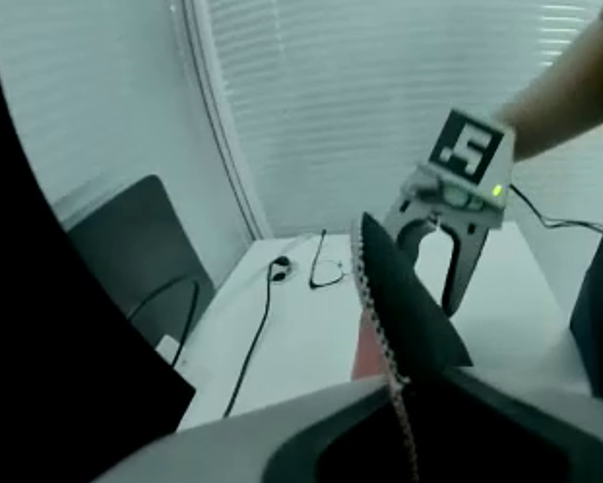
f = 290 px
1. Which object lies further away from the lens, pixel (600, 150) or pixel (454, 210)?
pixel (600, 150)
2. Of pixel (202, 173) and pixel (431, 26), which one is farther from the camera?
pixel (202, 173)
3. If I'm looking through this camera, how far away is pixel (264, 82)? No need to be exact. Spell it out.
five hundred sixty-three millimetres
4. What depth does the camera see pixel (173, 305) at? No need to be exact. Spell it out.
four hundred seventy-nine millimetres
5. What's the camera's distance to pixel (183, 97)? No need to be exact. Spell it out.
five hundred forty-eight millimetres
